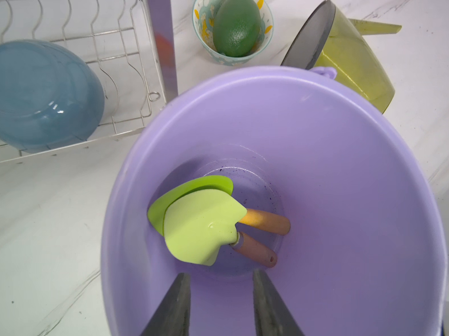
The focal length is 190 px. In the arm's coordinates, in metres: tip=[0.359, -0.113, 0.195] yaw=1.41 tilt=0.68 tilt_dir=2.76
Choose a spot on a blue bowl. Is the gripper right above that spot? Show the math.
Blue bowl: pixel (37, 98)
Where the gripper would land: (199, 248)
Offset right in the picture ≈ -0.149 m
Offset up in the picture ≈ 0.128 m
Picture right, in the arm's axes = (cos(yaw), sin(yaw)) = (cos(1.41), sin(1.41)) = (0.160, 0.987)
Picture up, in the arm's axes = (-sin(yaw), cos(yaw)) = (-0.987, 0.160)
Move = offset right · picture right + offset up · picture up = -0.149 · (0.160, 0.987) + 0.128 · (-0.987, 0.160) = (-0.150, -0.127) m
New position = tip + move = (0.359, -0.113) + (-0.150, -0.127) = (0.209, -0.240) m
Distance to move = √((-0.150)² + (-0.127)²) = 0.197 m
Lined up (within 0.02 m)? 0.197 ≥ 0.02, so no
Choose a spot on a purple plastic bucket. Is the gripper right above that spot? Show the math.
Purple plastic bucket: pixel (276, 128)
Where the gripper would land: (199, 248)
Offset right in the picture ≈ 0.066 m
Offset up in the picture ≈ 0.100 m
Picture right, in the arm's axes = (cos(yaw), sin(yaw)) = (cos(1.41), sin(1.41)) = (0.160, 0.987)
Picture up, in the arm's axes = (-sin(yaw), cos(yaw)) = (-0.987, 0.160)
Move = offset right · picture right + offset up · picture up = 0.066 · (0.160, 0.987) + 0.100 · (-0.987, 0.160) = (-0.088, 0.081) m
New position = tip + move = (0.359, -0.113) + (-0.088, 0.081) = (0.271, -0.032) m
Distance to move = √((-0.088)² + 0.081²) = 0.120 m
Lined up (within 0.02 m)? 0.120 ≥ 0.02, so no
